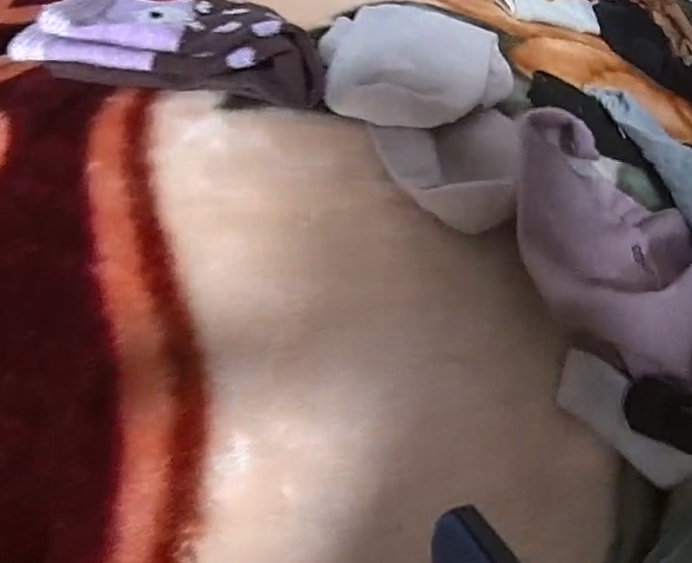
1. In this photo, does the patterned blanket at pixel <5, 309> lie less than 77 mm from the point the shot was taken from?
no
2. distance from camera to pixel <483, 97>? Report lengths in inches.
That's 10.1 in.
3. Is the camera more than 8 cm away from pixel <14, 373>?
yes
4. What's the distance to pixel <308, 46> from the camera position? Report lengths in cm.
The camera is 23.2 cm from pixel <308, 46>.
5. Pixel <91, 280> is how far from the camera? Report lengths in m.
0.178 m.
